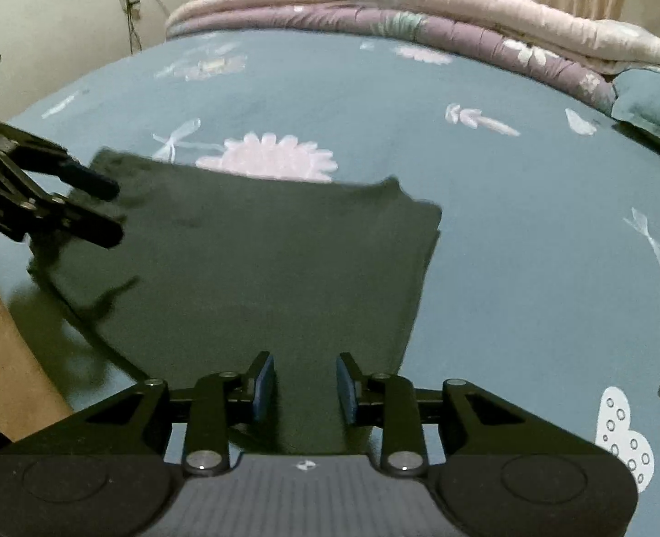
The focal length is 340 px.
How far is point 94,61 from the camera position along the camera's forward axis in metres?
1.205

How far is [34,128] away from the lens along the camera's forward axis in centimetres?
52.9

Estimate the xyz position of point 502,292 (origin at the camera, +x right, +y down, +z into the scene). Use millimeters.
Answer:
(125, 16, 225)

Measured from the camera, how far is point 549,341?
0.197 m

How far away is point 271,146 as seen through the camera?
35.3 centimetres

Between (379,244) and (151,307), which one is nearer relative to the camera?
(151,307)

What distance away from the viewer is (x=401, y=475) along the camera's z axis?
5.3 cm

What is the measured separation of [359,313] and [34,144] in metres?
0.277

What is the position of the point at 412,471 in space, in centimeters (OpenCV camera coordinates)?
(1.6, 3.7, 5.3)

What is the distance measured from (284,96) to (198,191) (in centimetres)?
27.6

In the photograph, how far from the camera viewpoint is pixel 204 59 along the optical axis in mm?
674

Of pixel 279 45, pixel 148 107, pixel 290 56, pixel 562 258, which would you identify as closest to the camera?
pixel 562 258

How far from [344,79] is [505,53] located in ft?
1.645

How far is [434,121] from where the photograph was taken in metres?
0.406

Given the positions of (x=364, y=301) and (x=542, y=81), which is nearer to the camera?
(x=364, y=301)

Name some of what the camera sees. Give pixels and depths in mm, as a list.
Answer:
- teal flowered bed sheet [500, 242]: 258 mm
- dark green garment [249, 265]: 214 mm

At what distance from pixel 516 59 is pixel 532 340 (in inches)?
31.70

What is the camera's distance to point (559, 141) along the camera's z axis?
40.5 cm
